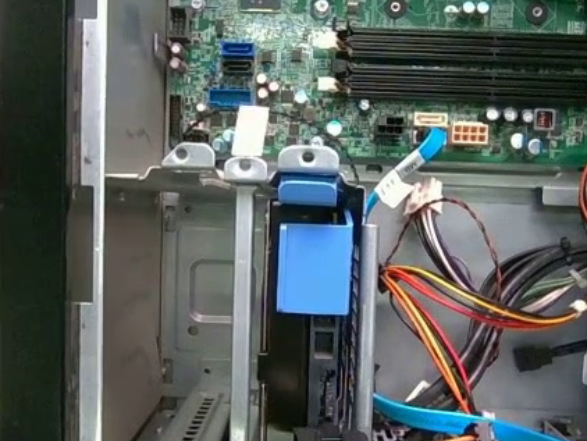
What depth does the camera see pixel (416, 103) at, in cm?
29.7 cm.
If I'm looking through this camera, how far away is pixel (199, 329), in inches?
It's about 12.5 in away.
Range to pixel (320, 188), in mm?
Roughly 154 mm.
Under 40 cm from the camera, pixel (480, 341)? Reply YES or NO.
YES
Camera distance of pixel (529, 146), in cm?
It's roughly 29.0 cm from the lens.
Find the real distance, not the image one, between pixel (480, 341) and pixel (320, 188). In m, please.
I get 0.141 m.
